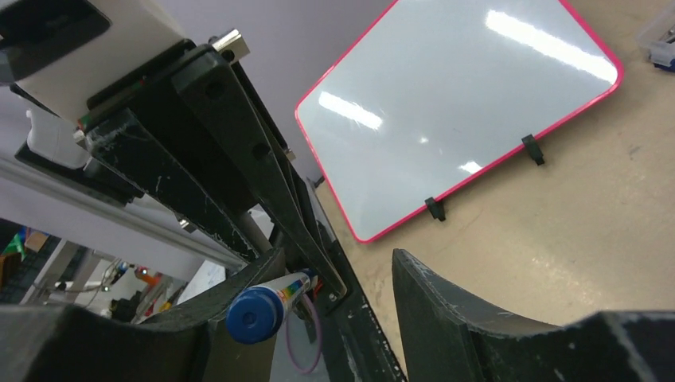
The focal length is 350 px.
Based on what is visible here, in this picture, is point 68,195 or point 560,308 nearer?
point 560,308

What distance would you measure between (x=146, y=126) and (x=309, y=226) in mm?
94

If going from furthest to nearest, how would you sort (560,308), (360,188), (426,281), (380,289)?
1. (360,188)
2. (380,289)
3. (560,308)
4. (426,281)

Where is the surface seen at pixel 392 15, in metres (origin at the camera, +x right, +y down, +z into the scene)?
(0.074, -0.279, 0.532)

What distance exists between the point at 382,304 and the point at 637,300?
0.30 metres

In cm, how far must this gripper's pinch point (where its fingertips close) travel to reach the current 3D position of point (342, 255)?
49.5

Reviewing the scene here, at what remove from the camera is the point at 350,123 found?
0.59 metres

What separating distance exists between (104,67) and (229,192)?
0.238 feet

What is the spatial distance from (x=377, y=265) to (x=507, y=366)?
20.53 inches

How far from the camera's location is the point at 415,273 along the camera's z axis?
0.11m

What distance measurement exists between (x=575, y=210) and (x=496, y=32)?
0.803ft

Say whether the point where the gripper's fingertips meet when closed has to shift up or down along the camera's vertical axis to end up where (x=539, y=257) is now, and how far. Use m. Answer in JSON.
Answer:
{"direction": "down", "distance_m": 0.043}

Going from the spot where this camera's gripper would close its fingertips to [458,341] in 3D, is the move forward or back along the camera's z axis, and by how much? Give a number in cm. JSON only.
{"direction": "back", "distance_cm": 8.6}

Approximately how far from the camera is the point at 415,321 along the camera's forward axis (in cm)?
9.5

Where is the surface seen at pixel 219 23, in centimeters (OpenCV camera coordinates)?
(-23.9, -33.0, 65.6)

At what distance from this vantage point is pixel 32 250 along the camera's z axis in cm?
283.3

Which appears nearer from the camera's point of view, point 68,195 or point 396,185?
point 396,185

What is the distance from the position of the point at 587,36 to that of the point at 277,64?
0.55 metres

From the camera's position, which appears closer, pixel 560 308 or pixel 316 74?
pixel 560 308

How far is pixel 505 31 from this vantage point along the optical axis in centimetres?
43.7

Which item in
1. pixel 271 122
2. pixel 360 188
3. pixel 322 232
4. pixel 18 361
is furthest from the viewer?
pixel 322 232

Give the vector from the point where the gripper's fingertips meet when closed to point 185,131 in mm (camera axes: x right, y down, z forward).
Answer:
(-68, -54, 3)

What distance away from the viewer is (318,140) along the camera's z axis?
0.63 m

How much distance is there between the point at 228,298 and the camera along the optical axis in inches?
3.39

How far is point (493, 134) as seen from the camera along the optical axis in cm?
45.2

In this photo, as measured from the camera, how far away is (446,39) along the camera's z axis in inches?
19.01

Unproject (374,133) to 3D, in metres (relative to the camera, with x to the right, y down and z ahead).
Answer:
(0.049, -0.101, 0.561)
